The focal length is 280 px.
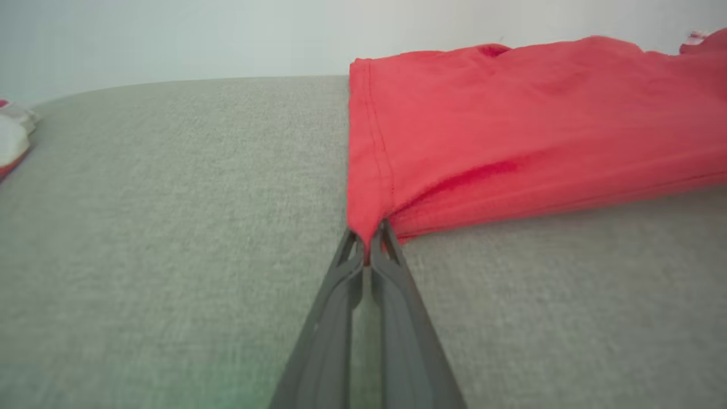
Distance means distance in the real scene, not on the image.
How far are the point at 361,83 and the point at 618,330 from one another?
0.697 ft

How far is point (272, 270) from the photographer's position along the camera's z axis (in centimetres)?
10.8

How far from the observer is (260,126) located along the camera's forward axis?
0.602 feet

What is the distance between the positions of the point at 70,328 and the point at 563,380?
0.169 meters

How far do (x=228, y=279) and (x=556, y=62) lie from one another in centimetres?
29.0

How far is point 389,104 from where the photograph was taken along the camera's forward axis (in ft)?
0.625

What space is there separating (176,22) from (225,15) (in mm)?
66

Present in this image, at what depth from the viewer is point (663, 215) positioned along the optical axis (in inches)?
5.00

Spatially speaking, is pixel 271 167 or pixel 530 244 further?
pixel 271 167

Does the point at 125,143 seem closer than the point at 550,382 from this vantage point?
No

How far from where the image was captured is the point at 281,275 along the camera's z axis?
0.107 meters

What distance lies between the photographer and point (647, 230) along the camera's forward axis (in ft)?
0.396

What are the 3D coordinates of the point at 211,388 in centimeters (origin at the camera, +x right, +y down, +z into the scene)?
(-4.7, 5.3, 8.2)

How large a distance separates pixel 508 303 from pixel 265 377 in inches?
3.42

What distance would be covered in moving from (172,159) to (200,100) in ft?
0.291

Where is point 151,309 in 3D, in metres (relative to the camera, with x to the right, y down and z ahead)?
(-0.077, 0.034, 0.097)

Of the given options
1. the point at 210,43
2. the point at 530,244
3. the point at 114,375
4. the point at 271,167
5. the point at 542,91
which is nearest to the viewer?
the point at 114,375

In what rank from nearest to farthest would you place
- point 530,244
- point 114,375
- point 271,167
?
point 114,375 → point 530,244 → point 271,167

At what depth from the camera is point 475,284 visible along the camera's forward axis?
0.344 ft

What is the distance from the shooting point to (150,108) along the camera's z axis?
20.9cm

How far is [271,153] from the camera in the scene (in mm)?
160

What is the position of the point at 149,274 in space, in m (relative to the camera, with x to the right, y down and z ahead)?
(-0.085, 0.023, 0.107)

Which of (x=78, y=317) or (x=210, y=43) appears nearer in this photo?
(x=78, y=317)
